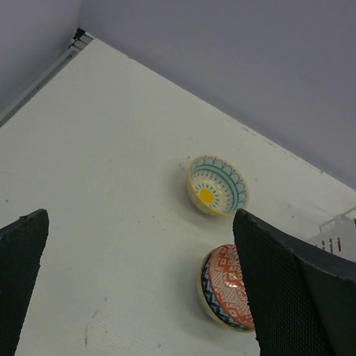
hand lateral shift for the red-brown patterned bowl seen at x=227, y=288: Right by 10.7 cm.
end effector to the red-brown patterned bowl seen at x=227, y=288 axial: 8.3 cm.
